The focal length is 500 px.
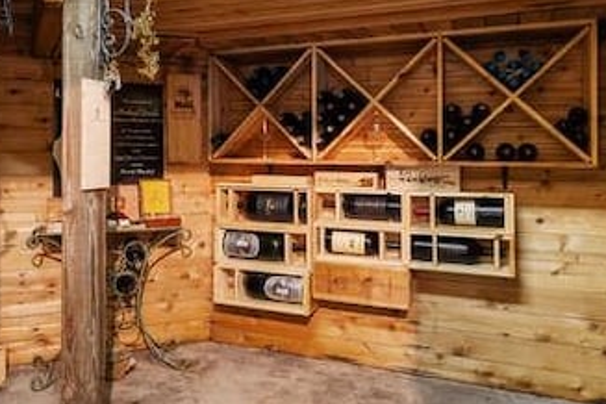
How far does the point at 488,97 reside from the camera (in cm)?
314

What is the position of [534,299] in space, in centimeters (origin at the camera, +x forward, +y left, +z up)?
(314, -129, -54)

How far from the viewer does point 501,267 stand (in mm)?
3019

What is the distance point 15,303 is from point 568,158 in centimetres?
336

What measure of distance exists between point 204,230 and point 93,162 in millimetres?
1663

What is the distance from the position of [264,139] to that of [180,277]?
1.14m

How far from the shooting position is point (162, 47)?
10.6 feet

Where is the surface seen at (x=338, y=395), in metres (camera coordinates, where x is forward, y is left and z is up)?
(2.93, -0.17, -1.06)

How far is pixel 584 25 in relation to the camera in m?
2.78

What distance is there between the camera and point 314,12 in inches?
107

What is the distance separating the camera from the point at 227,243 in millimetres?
3454

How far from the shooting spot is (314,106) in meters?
3.19

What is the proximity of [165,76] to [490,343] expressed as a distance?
8.73ft

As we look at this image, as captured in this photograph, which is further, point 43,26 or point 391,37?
point 391,37

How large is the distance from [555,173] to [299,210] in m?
1.49

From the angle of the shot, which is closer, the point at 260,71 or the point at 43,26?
the point at 43,26

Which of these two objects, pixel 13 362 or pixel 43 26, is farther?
pixel 13 362

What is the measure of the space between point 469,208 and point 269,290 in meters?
1.32

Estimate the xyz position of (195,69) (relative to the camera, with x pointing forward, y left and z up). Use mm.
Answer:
(3496, 787, 960)

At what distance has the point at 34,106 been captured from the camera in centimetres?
293

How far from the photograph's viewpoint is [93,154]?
2.01 metres
